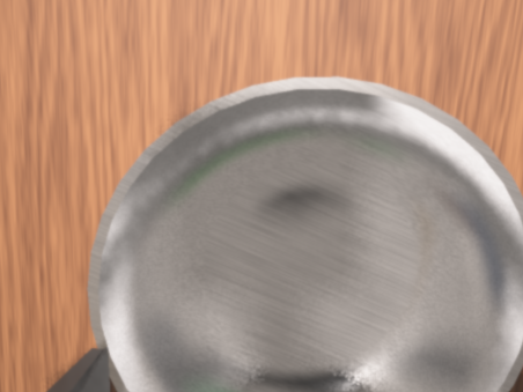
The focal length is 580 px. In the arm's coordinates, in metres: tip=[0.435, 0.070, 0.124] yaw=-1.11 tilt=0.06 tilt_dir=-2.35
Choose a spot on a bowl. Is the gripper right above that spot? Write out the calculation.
Bowl: at (316, 268)
Where the gripper would land: (309, 292)
Error right in the image: about 0.003 m
Error up in the image: about 0.009 m
Image right, in the arm's axes = (cos(yaw), sin(yaw)) = (cos(-1.11), sin(-1.11)) = (0.445, -0.896)
Image up, in the arm's axes = (-sin(yaw), cos(yaw)) = (0.896, 0.445)
Move = error right * image right + error up * image up = 0.003 * (0.445, -0.896) + 0.009 * (0.896, 0.445) = (0.009, 0.001) m
New position = tip + move = (0.435, 0.070) + (0.009, 0.001) = (0.444, 0.071) m
Distance to move = sqrt(0.009^2 + 0.001^2) = 0.009 m
Lined up (within 0.02 m)? 0.009 < 0.02, so yes
